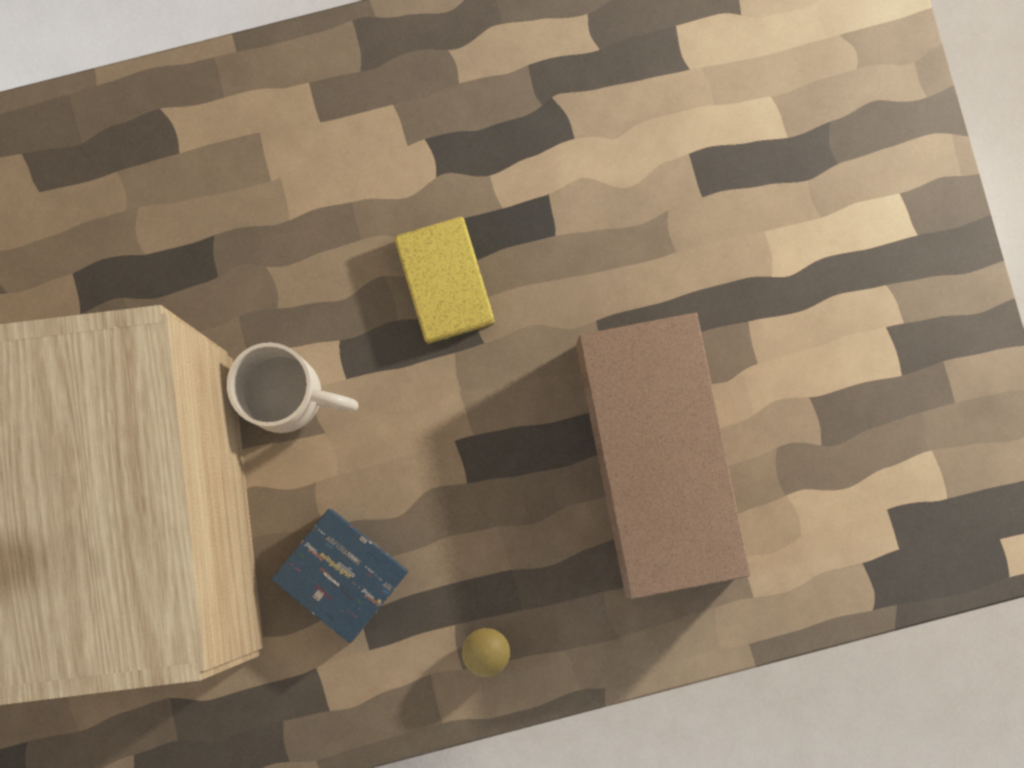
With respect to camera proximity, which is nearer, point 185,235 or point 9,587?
point 9,587

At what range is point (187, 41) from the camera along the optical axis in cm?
239.1

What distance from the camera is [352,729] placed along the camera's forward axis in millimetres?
1536

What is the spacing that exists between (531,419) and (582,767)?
0.876m

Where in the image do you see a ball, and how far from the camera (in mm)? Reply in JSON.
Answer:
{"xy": [486, 652], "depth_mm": 1502}

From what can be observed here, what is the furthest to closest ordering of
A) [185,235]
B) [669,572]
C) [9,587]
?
[185,235] → [669,572] → [9,587]

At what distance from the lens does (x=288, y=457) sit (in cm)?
155.6

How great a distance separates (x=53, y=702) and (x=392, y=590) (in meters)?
0.301

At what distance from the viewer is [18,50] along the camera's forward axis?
238.9 centimetres

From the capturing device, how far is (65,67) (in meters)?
2.387

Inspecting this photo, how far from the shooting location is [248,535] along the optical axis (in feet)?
5.027

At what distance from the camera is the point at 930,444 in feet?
5.113

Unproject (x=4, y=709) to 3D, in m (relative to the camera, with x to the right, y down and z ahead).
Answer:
(-0.424, 0.272, 1.537)

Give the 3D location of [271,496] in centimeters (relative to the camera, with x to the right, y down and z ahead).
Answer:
(-20.3, 9.5, 155.3)

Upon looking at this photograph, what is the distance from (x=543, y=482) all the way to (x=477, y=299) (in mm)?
164

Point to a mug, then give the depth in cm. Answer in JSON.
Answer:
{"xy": [278, 389], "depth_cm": 155.7}

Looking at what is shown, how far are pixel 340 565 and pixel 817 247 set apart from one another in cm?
48.6

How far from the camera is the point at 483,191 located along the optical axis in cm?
157.7
